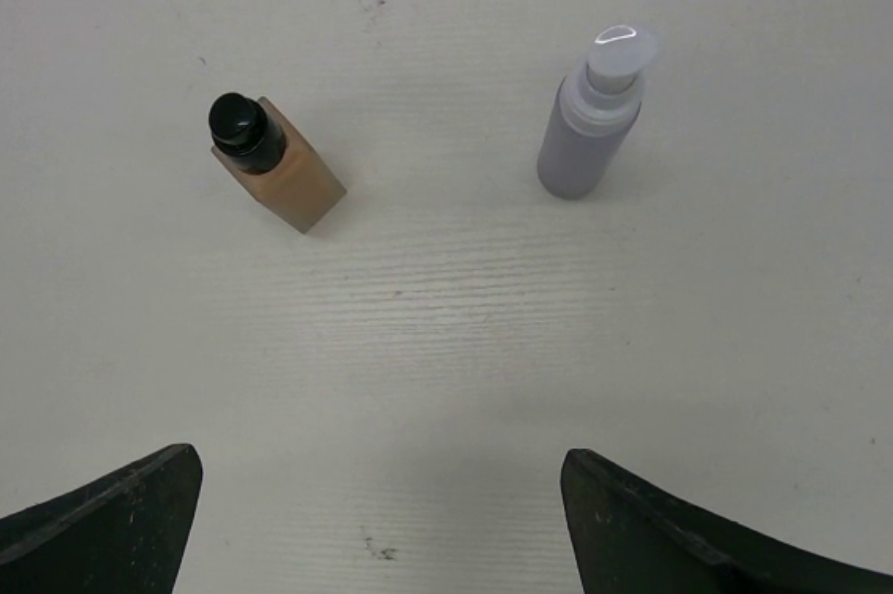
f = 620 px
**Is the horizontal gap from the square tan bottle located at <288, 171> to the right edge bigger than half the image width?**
yes

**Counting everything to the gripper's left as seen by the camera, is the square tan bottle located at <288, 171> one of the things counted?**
yes

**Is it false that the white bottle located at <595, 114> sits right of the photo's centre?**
no

